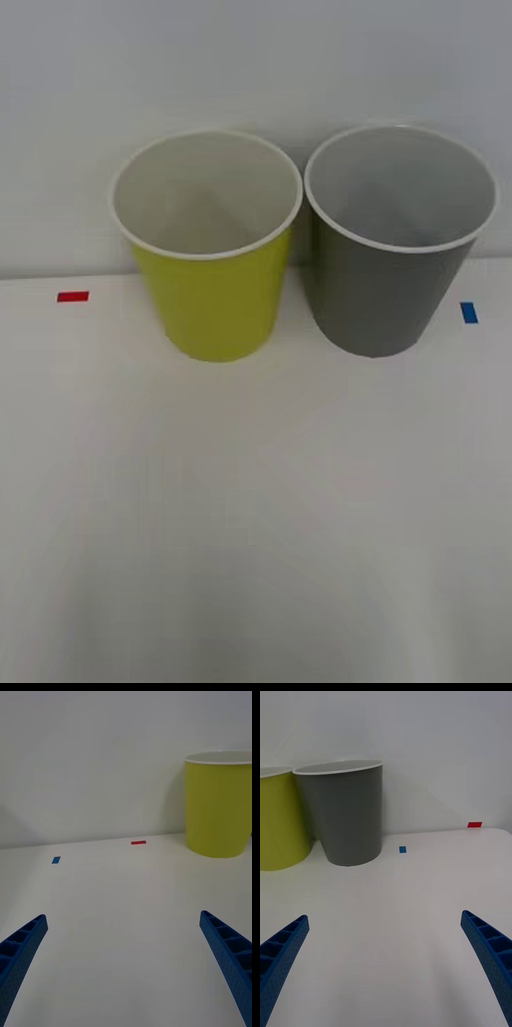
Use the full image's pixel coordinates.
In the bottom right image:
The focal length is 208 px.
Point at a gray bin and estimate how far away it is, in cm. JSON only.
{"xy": [347, 817], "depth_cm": 45.1}
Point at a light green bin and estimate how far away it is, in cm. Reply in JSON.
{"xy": [279, 821], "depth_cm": 48.0}
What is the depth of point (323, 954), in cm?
32.0
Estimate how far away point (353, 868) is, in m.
0.52
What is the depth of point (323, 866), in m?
0.54
